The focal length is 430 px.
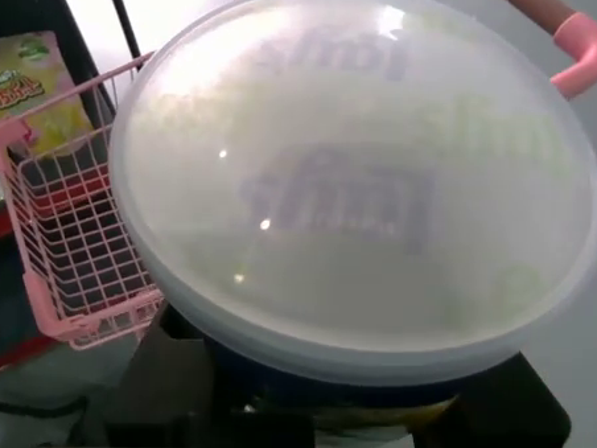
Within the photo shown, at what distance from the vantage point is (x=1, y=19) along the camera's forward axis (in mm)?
742

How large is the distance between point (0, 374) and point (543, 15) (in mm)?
1266

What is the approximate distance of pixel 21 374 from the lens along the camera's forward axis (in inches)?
41.01

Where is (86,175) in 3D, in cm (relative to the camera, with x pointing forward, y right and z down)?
(74.5, -37.1, -8.5)

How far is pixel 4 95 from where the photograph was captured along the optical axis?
64.6cm

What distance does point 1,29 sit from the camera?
0.753 meters

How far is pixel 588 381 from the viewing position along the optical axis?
3.711 feet

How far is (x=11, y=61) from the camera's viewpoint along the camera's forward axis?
24.60 inches

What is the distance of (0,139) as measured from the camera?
20.59 inches

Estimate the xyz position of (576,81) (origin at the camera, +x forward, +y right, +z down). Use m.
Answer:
(0.406, 0.247, -0.127)

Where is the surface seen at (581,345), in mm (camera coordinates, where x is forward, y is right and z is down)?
(1171, 728, 315)

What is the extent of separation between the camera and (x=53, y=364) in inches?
41.71

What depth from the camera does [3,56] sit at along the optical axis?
62.1cm
